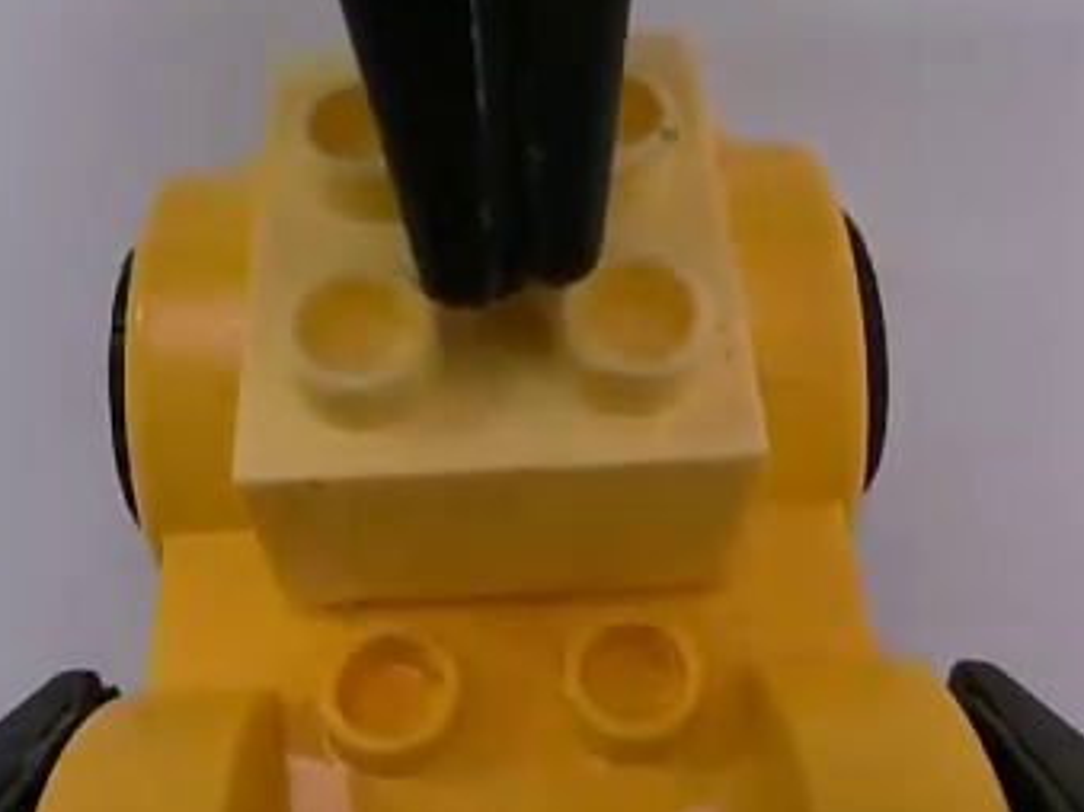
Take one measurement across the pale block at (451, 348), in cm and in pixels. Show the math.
Physical size ≈ 3.3 cm
Opposite edges: (241, 386), (741, 298)
Apparent size = √((741 − 241)² + (386 − 298)²) = 508 px
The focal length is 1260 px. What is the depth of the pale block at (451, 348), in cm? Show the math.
Distance from the camera = focal length × physical size ÷ apparent size = 1260 × 3.3 ÷ 508 = 8.2 cm
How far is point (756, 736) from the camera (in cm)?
8.6
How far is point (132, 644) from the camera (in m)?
0.108
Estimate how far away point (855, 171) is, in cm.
14.1
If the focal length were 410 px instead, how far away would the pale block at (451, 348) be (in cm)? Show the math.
Distance from the camera = focal length × physical size ÷ apparent size = 410 × 3.3 ÷ 508 = 2.7 cm
